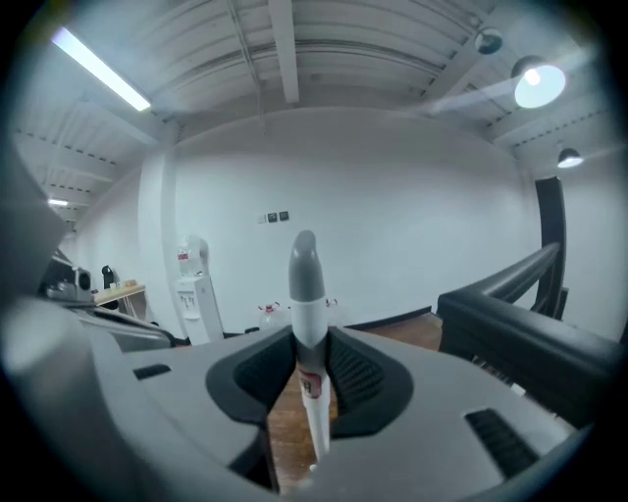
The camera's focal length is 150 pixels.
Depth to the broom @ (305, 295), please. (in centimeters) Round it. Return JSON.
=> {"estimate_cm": 8}
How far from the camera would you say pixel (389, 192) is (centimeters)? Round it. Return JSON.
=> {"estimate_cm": 145}
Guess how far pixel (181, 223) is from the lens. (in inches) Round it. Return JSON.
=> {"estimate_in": 56}
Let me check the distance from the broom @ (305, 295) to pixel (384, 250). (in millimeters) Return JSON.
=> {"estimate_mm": 1609}
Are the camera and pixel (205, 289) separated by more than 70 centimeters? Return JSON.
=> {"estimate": true}
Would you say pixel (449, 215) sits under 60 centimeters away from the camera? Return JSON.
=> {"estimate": false}
